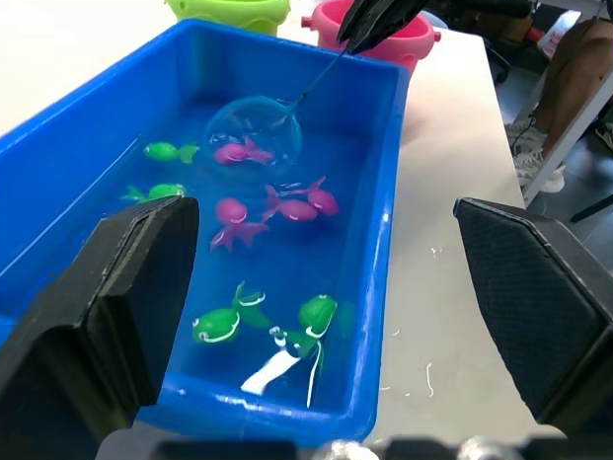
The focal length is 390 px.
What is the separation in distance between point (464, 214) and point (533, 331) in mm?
35

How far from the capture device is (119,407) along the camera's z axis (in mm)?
64

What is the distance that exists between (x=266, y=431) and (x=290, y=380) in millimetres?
66

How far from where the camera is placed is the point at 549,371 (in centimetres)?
6.5

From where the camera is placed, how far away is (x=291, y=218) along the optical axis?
0.251 meters

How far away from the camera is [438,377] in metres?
0.198

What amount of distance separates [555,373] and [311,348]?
0.461 feet

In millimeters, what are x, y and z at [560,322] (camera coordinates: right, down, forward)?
(42, 15, 63)

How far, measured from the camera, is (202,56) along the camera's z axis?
31.1 cm

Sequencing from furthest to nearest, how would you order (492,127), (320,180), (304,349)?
(492,127)
(320,180)
(304,349)

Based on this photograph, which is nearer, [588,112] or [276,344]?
[276,344]

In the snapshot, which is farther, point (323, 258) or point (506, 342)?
point (323, 258)

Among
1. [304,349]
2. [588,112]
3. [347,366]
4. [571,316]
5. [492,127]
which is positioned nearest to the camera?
[571,316]

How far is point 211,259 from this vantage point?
22.5 centimetres

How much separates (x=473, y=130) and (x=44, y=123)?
1.318 ft

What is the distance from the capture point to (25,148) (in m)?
0.181

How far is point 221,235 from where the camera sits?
235 mm

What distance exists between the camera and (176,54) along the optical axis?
28.9cm

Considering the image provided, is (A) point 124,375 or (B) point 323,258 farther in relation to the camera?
(B) point 323,258

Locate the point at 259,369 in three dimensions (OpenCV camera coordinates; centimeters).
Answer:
(-2.3, 6.6, 18.4)

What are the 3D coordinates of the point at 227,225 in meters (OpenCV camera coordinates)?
(-0.049, -0.003, 0.241)

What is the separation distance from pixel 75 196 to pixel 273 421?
0.583 ft

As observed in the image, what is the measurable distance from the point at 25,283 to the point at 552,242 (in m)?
0.223
